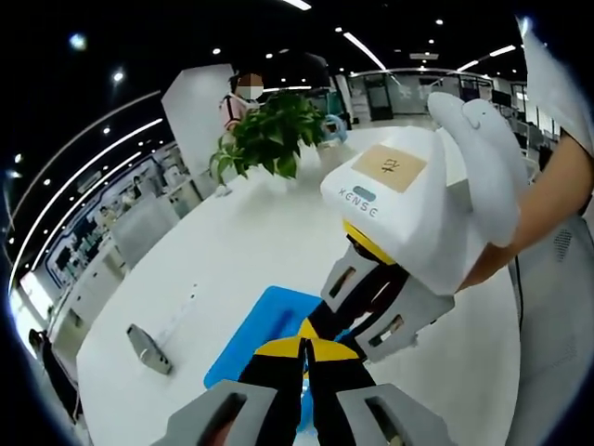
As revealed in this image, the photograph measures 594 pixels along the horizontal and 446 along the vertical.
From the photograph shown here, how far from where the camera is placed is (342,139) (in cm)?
60.3

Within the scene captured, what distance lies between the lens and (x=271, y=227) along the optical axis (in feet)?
1.66

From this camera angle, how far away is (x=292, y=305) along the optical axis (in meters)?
0.27

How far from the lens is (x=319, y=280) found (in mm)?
323

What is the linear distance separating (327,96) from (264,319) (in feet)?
5.95

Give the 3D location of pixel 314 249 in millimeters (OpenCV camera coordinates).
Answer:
(17, 22, 387)

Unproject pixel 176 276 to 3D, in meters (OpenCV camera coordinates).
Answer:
(-0.365, 0.107, 0.460)

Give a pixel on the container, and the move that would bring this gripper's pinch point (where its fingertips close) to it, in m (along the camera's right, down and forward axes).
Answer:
[264, 321], offset (-0.061, 0.055, 0.133)

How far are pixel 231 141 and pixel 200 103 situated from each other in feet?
9.73

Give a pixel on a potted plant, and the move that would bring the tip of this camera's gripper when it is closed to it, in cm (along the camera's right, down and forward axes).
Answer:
[273,135], offset (-8.7, -32.7, 33.7)

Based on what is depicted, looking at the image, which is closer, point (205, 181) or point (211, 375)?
point (211, 375)

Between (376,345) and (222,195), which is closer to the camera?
(376,345)

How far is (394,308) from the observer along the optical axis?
104mm

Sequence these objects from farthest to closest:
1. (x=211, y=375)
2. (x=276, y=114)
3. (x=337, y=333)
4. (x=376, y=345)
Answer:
(x=276, y=114) → (x=211, y=375) → (x=337, y=333) → (x=376, y=345)

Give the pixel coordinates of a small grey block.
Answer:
(149, 348)

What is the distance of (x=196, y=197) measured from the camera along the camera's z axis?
316.9cm

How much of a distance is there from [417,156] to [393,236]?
0.103 feet

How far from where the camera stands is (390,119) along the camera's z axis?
14.340 feet

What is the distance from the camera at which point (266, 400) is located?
0.04 meters

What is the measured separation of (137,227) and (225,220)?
3.279 ft
